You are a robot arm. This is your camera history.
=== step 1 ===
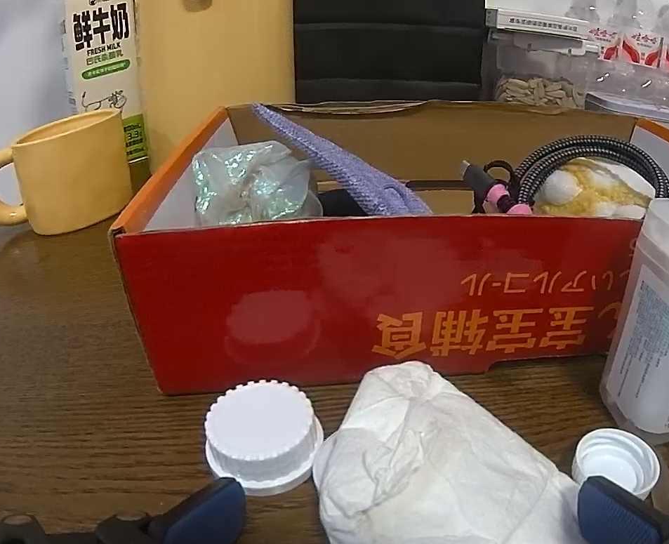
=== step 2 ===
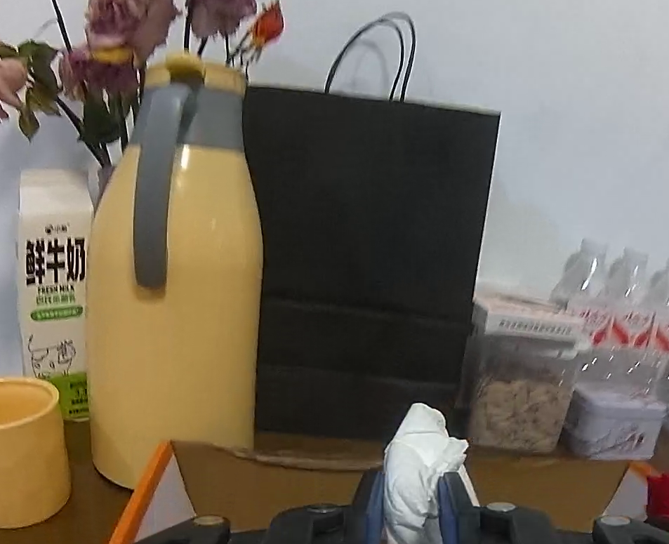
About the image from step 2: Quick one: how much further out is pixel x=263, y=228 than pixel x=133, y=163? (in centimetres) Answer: 14
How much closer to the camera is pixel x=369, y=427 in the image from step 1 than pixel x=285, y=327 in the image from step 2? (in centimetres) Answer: 34
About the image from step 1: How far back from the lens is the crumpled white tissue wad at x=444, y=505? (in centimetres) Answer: 13
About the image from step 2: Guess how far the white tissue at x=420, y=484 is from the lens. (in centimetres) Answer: 13
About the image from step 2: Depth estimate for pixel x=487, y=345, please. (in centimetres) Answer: 47
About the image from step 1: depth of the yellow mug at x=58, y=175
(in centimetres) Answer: 35
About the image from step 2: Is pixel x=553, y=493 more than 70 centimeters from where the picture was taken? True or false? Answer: false
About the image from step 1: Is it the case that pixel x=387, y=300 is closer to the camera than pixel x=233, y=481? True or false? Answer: false
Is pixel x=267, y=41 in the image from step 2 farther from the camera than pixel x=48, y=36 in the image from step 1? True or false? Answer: false
